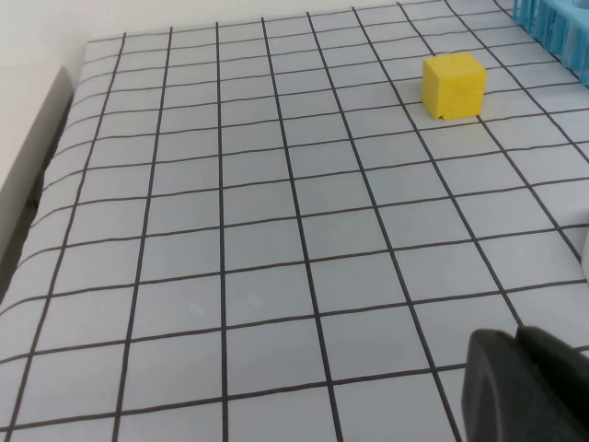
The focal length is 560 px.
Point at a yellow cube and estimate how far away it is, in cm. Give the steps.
Position in the image: (453, 87)
Edges: (454, 53), (454, 118)
Span in the image = 118 - 53 = 65 px
Real span ≈ 5.1 cm
Distance = focal length · real span / span in the image = 560 · 5.1 / 65 = 43.9 cm
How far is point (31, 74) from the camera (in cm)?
63.2
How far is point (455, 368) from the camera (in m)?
0.27
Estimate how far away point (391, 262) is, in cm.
33.0
